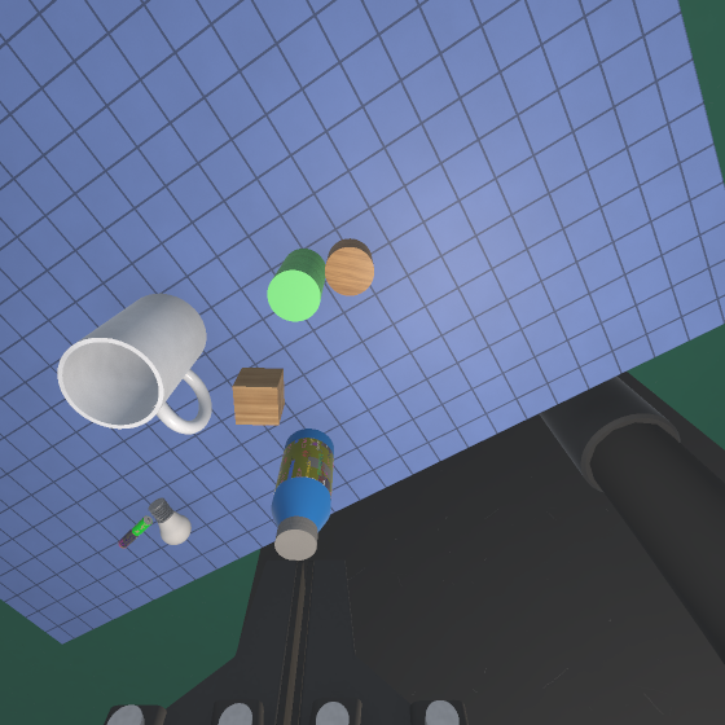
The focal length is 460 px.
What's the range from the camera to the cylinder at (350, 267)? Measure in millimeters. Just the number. 330
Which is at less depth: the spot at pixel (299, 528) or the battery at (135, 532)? spot at pixel (299, 528)
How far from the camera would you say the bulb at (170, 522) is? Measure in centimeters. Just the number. 44.1
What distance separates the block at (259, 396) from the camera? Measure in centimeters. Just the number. 37.1
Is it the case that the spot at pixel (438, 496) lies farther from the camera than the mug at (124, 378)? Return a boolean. True
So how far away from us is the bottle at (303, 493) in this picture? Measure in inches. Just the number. 13.7
